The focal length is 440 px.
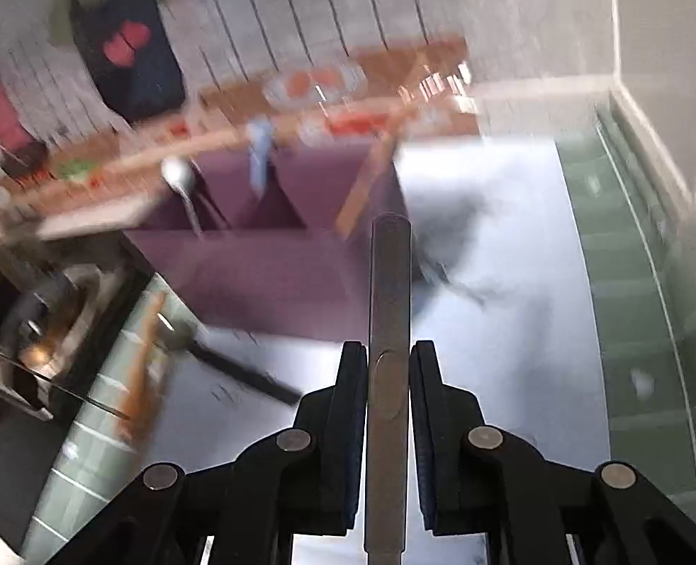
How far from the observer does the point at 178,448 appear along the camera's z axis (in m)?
0.27

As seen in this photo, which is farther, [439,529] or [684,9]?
[684,9]

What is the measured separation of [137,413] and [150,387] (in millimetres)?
27

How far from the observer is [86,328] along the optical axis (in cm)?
39.0

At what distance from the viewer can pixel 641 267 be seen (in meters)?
0.25

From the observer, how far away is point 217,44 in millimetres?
414

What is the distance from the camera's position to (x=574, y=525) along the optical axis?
63mm

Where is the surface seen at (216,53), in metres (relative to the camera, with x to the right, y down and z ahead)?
(-0.152, -0.250, 0.423)

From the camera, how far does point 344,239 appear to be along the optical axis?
0.21m

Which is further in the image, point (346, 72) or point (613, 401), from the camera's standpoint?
point (346, 72)

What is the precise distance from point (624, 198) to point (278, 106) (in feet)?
1.20

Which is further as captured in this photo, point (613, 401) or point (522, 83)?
point (522, 83)

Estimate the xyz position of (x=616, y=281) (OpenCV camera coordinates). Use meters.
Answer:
(0.179, 0.003, 0.252)

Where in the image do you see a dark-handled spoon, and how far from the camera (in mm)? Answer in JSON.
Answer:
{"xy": [234, 364], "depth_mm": 313}

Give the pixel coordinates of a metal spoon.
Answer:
[388,299]

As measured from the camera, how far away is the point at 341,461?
0.08m

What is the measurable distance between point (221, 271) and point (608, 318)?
24.7cm

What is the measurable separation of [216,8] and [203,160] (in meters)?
0.20

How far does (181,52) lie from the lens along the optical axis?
429 mm

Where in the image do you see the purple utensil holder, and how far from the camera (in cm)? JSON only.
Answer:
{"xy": [264, 272], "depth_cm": 25.5}
